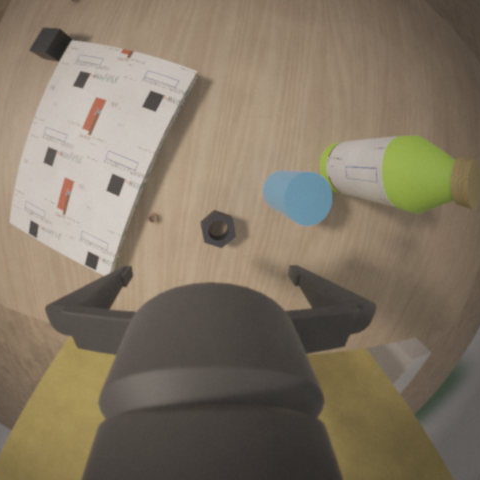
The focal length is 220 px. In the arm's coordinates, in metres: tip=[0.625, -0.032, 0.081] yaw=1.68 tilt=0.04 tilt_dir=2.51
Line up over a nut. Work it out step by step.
Nut: at (222, 237)
Spot straight below the gripper: (207, 232)
Offset right in the image ~ 0.015 m
Offset up in the image ~ -0.007 m
Image right, in the arm's axes = (cos(yaw), sin(yaw)) = (cos(1.68), sin(1.68)) = (-0.109, 0.994)
Image up, in the arm's axes = (-sin(yaw), cos(yaw)) = (-0.994, -0.109)
Move = offset right * image right + offset up * image up = 0.015 * (-0.109, 0.994) + (-0.007) * (-0.994, -0.109) = (0.005, 0.016) m
Goal = tip + move = (0.625, -0.032) + (0.005, 0.016) = (0.630, -0.016) m
Distance to move = sqrt(0.005**2 + 0.016**2) = 0.017 m
Lined up already (within 0.02 m)? 0.017 < 0.02, so yes
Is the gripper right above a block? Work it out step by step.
Block: at (53, 46)
Spot straight below the gripper: (207, 232)
Offset right in the image ~ -0.171 m
Offset up in the image ~ 0.224 m
Image right, in the arm's axes = (cos(yaw), sin(yaw)) = (cos(1.68), sin(1.68)) = (-0.109, 0.994)
Image up, in the arm's axes = (-sin(yaw), cos(yaw)) = (-0.994, -0.109)
Move = offset right * image right + offset up * image up = -0.171 * (-0.109, 0.994) + 0.224 * (-0.994, -0.109) = (-0.204, -0.194) m
Goal = tip + move = (0.625, -0.032) + (-0.204, -0.194) = (0.421, -0.226) m
Distance to move = sqrt((-0.204)**2 + (-0.194)**2) = 0.282 m
Lined up (within 0.02 m)? 0.282 >= 0.02, so no
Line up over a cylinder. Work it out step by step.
Cylinder: at (298, 196)
Spot straight below the gripper: (207, 232)
Offset right in the image ~ 0.069 m
Offset up in the image ~ 0.042 m
Image right, in the arm's axes = (cos(yaw), sin(yaw)) = (cos(1.68), sin(1.68)) = (-0.109, 0.994)
Image up, in the arm's axes = (-sin(yaw), cos(yaw)) = (-0.994, -0.109)
Move = offset right * image right + offset up * image up = 0.069 * (-0.109, 0.994) + 0.042 * (-0.994, -0.109) = (-0.049, 0.064) m
Goal = tip + move = (0.625, -0.032) + (-0.049, 0.064) = (0.576, 0.032) m
Distance to move = sqrt((-0.049)**2 + 0.064**2) = 0.081 m
Lined up already (within 0.02 m)? 0.081 >= 0.02, so no
